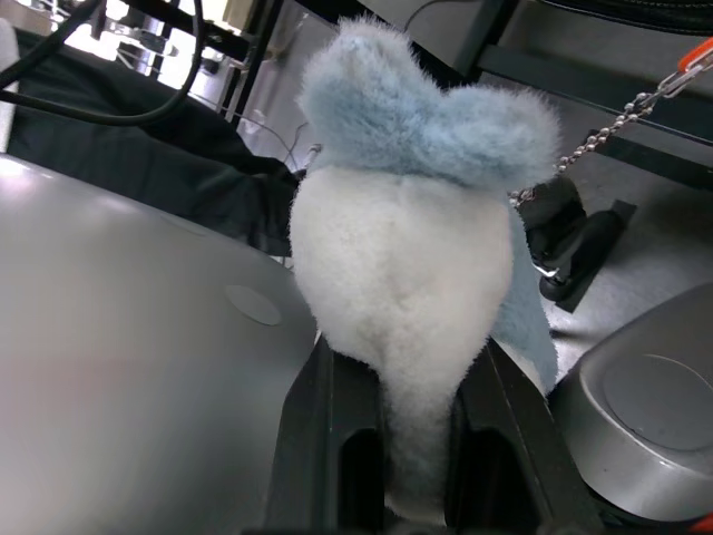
Q1. Is it the case that the blue-white plush toy located at column 412, row 244 lies farther from the camera than the surface at column 696, row 434? Write 1 for yes and 0 for no.
A1. 0

Q2. How far off is the surface at column 373, row 173 from whoever took this picture, in inches? Tell me briefly.
A2. Roughly 2.6 in.

Q3. Please tell me the depth of the surface at column 315, row 251 as seen from the camera. (Unit: inches) Tell me briefly.
A3. 2.6 in.

Q4. Camera distance of the surface at column 283, row 427, in inches? Tell me briefly.
A4. Estimated at 2.4 in.

